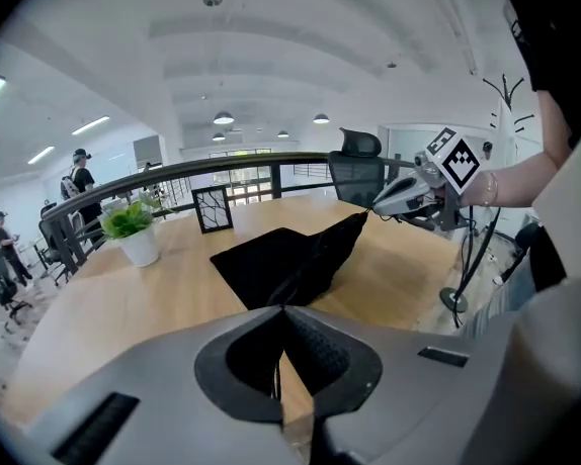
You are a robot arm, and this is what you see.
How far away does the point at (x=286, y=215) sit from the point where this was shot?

59.6 cm

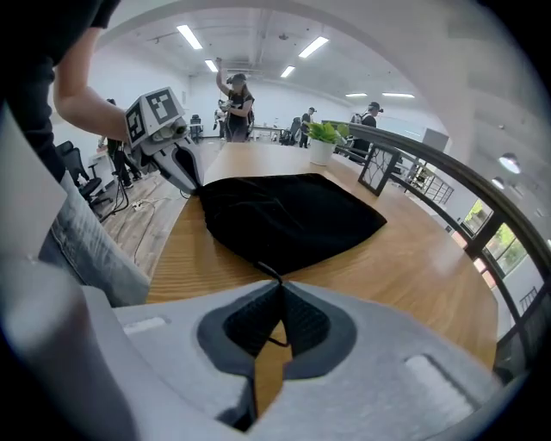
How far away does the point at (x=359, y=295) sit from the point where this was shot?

12.2 cm

